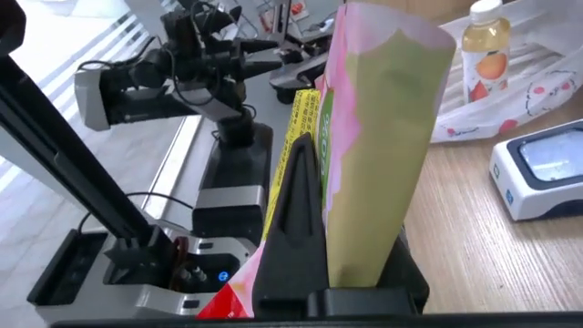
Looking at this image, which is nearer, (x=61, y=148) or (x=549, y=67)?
(x=61, y=148)

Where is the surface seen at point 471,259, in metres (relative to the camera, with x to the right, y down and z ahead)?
(0.228, 0.124, 0.375)

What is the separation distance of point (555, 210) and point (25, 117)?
58.6 centimetres

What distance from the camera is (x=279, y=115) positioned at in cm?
239.0

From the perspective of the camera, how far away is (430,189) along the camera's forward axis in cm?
46.0

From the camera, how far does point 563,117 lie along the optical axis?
454 millimetres

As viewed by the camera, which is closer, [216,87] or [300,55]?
[216,87]

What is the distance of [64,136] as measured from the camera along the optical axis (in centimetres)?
31.5

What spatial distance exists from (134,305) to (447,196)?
479 mm

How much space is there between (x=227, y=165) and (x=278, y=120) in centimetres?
166.3

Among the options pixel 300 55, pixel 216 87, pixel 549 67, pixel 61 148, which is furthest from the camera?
pixel 300 55

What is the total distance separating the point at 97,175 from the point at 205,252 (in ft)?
0.86

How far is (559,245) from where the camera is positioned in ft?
1.15

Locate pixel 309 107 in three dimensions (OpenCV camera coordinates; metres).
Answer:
(0.008, -0.024, 0.137)

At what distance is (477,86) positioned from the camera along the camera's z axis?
481 mm

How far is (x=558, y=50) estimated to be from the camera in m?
0.48

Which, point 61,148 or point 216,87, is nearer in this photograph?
point 61,148

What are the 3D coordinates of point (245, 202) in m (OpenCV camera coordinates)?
(-0.093, 0.085, 0.615)

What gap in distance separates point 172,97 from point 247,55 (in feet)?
0.62

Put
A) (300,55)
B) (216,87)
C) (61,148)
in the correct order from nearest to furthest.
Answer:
(61,148) → (216,87) → (300,55)

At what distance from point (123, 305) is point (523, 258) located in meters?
0.53

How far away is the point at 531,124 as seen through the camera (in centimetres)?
45.6

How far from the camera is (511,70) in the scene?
54.0 centimetres
